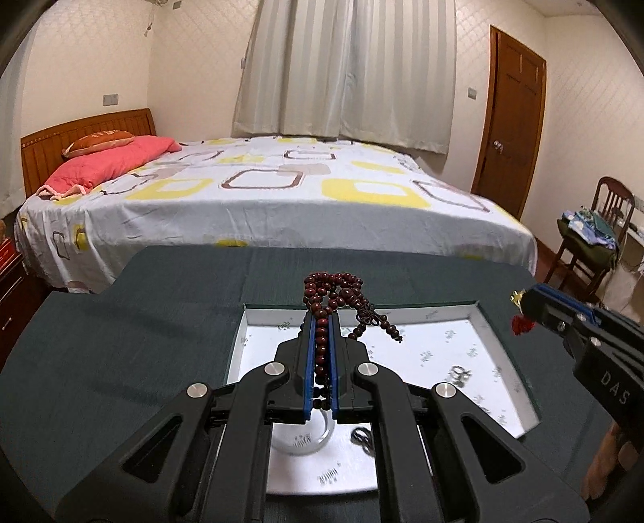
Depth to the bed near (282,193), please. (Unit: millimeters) 547mm
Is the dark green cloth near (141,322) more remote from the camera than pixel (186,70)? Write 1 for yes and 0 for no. 0
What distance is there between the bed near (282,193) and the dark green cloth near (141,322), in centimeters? 39.8cm
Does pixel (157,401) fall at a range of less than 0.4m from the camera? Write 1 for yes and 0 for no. 1
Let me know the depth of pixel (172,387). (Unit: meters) 0.208m
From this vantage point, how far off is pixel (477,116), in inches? 62.0in
